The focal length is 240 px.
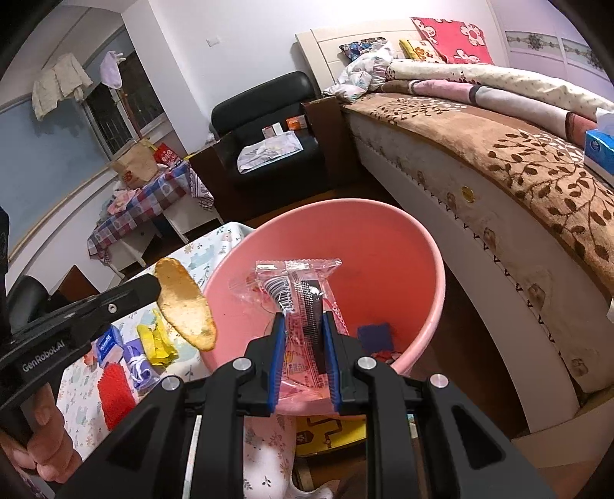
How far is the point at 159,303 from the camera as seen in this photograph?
0.428ft

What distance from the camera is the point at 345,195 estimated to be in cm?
127.2

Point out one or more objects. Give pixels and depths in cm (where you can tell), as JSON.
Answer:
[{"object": "dark blue scrap", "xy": [375, 335], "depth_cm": 33.2}, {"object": "peel", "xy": [184, 307], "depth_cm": 13.9}, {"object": "clear pink snack wrapper", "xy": [297, 284]}]

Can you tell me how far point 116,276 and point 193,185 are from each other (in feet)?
4.33

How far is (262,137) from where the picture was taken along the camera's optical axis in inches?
57.11

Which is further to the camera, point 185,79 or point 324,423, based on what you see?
point 185,79

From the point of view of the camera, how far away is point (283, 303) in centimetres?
12.2

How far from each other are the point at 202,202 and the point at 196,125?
810 millimetres

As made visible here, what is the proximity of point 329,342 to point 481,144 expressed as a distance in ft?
1.49

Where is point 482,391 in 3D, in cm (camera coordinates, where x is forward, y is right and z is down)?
(39.3, 43.9, 32.3)

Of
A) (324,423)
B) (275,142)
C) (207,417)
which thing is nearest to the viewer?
(207,417)

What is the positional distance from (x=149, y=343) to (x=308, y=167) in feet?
3.95

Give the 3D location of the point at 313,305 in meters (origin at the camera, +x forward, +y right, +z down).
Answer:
(0.121, 0.004, 0.023)

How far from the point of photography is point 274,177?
1.24m

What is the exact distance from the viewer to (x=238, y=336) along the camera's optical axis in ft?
0.75

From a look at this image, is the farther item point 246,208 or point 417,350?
point 246,208

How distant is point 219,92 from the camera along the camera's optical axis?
1.46 m

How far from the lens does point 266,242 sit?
279mm
